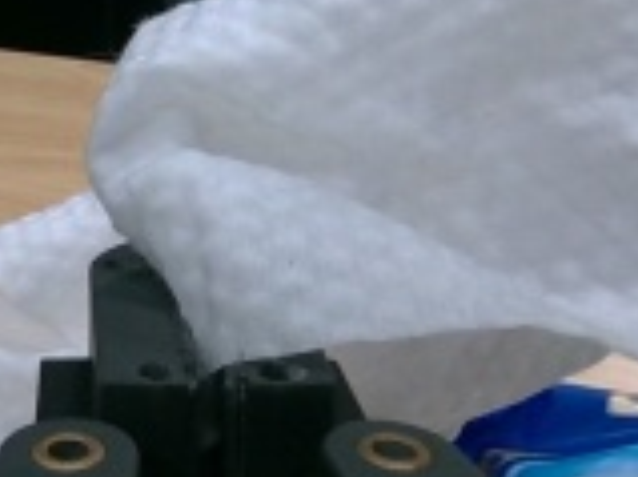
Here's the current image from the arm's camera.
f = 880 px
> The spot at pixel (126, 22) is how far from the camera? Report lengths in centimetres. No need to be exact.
Looks like 144 centimetres.
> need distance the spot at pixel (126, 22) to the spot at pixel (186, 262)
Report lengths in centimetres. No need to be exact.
Straight line: 143 centimetres.
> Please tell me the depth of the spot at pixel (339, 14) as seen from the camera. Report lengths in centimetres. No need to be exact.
The camera is 10 centimetres from the spot at pixel (339, 14).
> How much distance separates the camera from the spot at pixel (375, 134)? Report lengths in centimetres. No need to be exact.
It's about 10 centimetres away.
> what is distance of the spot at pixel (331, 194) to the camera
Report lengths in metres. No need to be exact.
Estimated at 0.11 metres.
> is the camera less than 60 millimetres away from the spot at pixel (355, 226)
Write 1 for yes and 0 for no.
0
